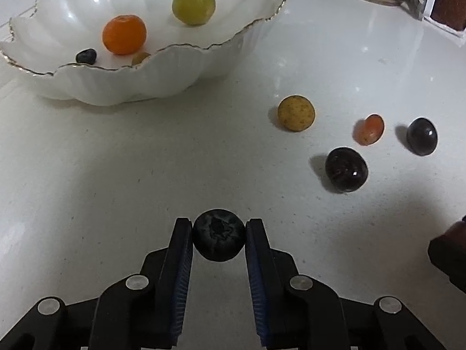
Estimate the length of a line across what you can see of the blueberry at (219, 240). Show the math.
Real span ~ 2.2 cm
Endpoints: (219, 209), (219, 262)
Apparent span = 262 - 209 = 53 px
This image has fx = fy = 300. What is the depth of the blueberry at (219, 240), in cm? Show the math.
Depth = focal length * real span / apparent span = 300 * 2.2 / 53 = 12.5 cm
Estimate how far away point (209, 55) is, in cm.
18.7
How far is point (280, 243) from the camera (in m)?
0.160
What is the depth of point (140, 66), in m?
0.169
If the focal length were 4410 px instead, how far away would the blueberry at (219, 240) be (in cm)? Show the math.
Depth = focal length * real span / apparent span = 4410 * 2.2 / 53 = 183.1 cm
